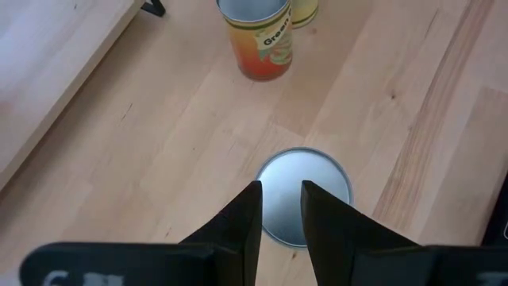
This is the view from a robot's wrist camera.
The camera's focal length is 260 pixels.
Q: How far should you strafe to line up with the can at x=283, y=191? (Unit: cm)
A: right: 0.8 cm
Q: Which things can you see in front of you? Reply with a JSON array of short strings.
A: ["orange-red can", "yellow round object", "pale round disc", "wooden surface", "raised wooden board", "black gripper fingers", "black object at the right edge"]
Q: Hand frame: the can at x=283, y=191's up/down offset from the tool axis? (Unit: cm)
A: down: 3.3 cm
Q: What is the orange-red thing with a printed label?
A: A can
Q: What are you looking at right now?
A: I see a pale wooden surface with a pale round disc near my black gripper fingers, an orange-red can beyond it, and part of a yellow object behind the can.
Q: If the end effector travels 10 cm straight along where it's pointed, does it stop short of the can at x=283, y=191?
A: nope
